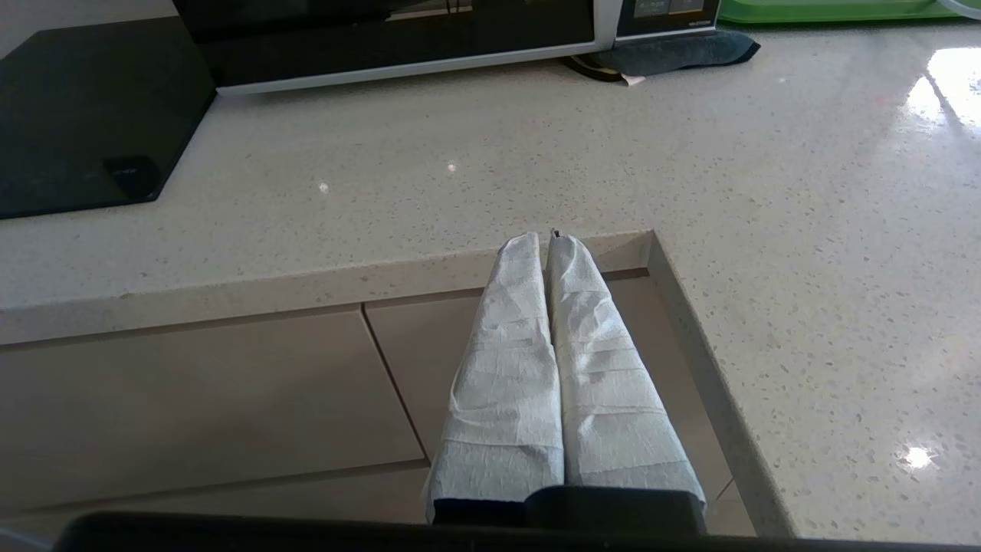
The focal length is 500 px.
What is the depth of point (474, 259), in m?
0.34
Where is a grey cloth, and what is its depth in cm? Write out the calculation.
Location: (655, 56)
Edge pixels: (598, 64), (755, 42)
Apparent span = sqrt((755 - 598)^2 + (64 - 42)^2) = 159 px
Actual span ≈ 16.5 cm
Depth = focal length * actual span / apparent span = 500 * 16.5 / 159 = 51.9 cm
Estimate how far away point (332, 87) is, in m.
0.52
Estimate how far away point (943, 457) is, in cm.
23.2
